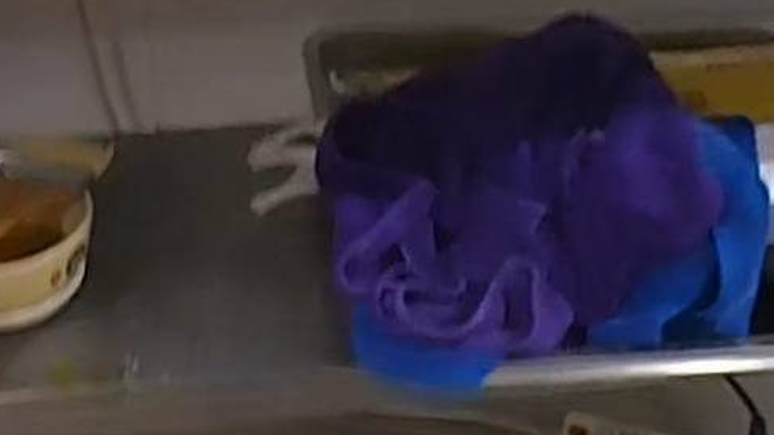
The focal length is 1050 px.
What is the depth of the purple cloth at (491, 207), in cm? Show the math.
Endpoints: (335, 277), (695, 133)
Real size ≈ 21.4 cm
Apparent size = √((695 - 335)² + (277 - 133)²) = 388 px
Depth = focal length · real size / apparent size = 1050 · 21.4 / 388 = 57.9 cm
